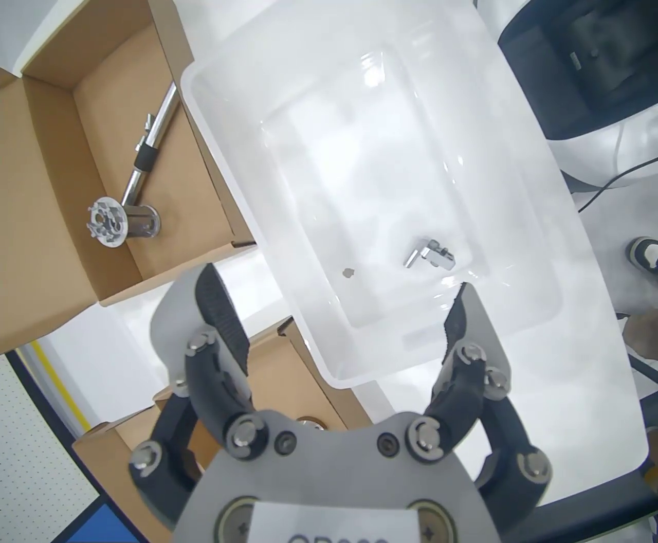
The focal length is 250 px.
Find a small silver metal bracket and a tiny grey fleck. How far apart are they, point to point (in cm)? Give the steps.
Small silver metal bracket: pixel (430, 254), depth ≈ 25.8 cm
Tiny grey fleck: pixel (348, 272), depth ≈ 28.6 cm
Offset in the image plane ≈ 8.5 cm
Depth offset = 28.6 − 25.8 = 2.8 cm
Distance = √(offset in the image plane² + depth offset²) = √(8.5² + 2.8²) = 8.9 cm
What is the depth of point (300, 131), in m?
0.265
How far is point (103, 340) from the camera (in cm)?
112.6
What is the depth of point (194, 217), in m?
0.303
